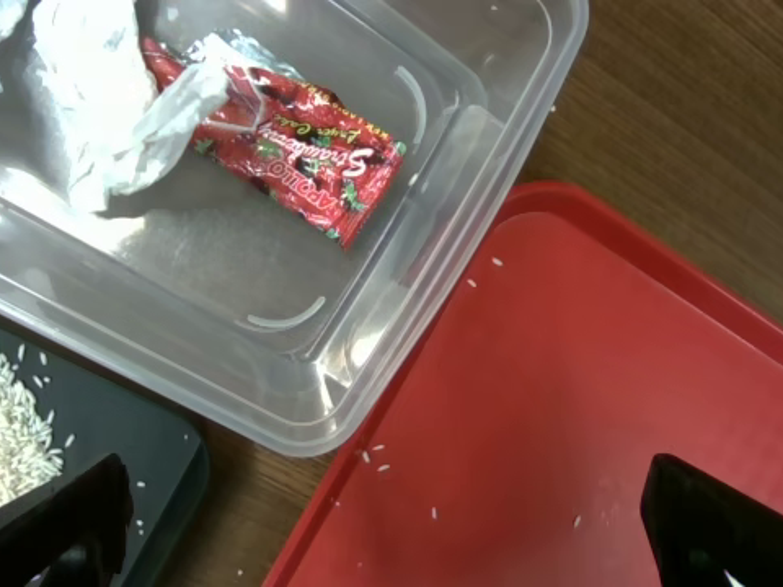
- How far apart sideways are the gripper tips and the red wrapper seen at (283,136), and in what direction? A rough figure will do.
- left by 5cm
- Along the line the hand is pointing, how far ahead of the fingertips does the black tray seen at (116,423) lie? A rough figure will do.
- about 13cm
- what's the side-to-side gap from the fingers to the red tray seen at (594,361)
A rough figure will do.
- right by 11cm
- How far ahead of the fingertips is the red wrapper seen at (283,136), measured along the gripper's pointing direction? A rough figure will do.
- about 17cm
- You're trying to reach the black tray seen at (116,423). Move left or right?
- left
- how far ahead of the gripper tips is the red tray seen at (594,361) along its axis
A rough figure will do.
- about 18cm
